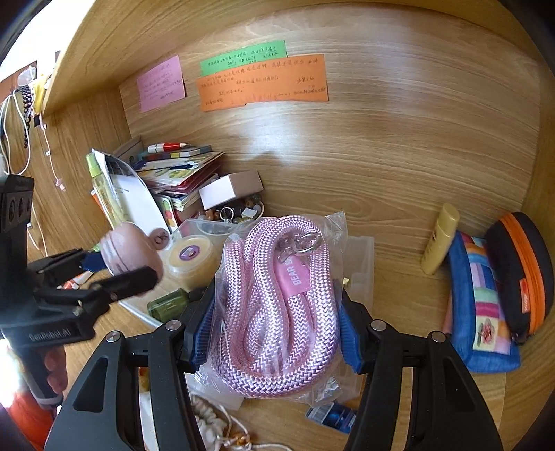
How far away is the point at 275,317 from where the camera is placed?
94 mm

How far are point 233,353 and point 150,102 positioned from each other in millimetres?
463

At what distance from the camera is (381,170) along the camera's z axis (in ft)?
0.810

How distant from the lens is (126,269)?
0.418ft

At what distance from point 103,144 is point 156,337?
0.503 metres

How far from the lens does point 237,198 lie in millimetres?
297

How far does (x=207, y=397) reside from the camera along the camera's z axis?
0.457 ft

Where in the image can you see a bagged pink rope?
(277, 305)

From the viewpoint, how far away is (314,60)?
0.640ft

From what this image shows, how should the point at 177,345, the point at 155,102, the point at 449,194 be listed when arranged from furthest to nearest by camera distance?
the point at 155,102
the point at 449,194
the point at 177,345

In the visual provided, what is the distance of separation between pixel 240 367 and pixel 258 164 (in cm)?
29.6

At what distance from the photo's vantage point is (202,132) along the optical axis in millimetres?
330

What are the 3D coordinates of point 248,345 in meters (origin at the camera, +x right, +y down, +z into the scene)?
(-0.012, 0.053, 0.089)

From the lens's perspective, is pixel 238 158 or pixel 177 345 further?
pixel 238 158

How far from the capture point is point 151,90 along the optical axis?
307mm

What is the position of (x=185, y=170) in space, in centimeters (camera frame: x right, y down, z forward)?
(-13.1, -9.0, 29.1)

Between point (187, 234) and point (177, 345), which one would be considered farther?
point (187, 234)

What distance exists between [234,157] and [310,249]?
268mm
